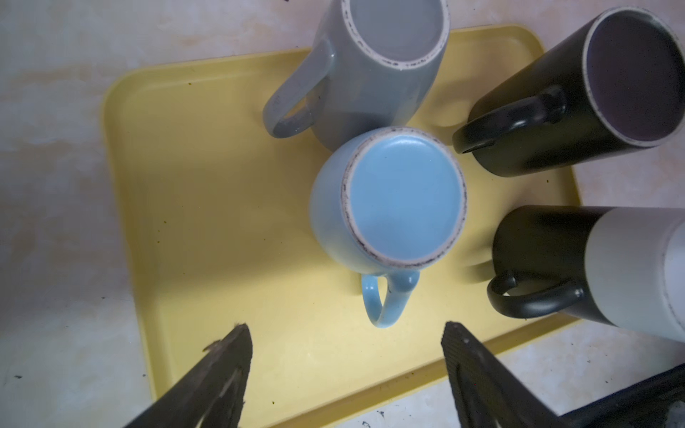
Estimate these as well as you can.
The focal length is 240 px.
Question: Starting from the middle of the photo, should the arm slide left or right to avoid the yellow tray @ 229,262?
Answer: right

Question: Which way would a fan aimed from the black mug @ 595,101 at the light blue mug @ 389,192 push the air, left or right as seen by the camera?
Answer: left

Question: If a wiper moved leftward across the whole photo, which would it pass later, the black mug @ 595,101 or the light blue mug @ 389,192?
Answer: the light blue mug

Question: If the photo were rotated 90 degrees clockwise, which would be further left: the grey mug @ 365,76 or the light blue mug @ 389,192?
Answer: the light blue mug

